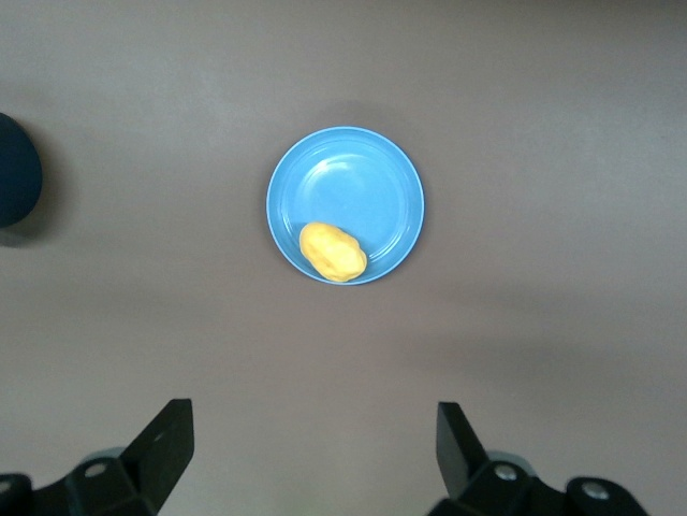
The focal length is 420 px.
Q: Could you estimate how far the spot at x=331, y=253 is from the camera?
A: 19.9 inches
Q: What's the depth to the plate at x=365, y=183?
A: 21.0 inches
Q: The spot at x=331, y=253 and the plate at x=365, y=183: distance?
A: 4.1 inches
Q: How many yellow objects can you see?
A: I can see one yellow object.
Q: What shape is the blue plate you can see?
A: The blue plate is round.
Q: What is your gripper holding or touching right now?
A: My gripper isn't holding or touching anything.
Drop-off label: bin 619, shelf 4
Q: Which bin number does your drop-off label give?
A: The label gives bin 619.
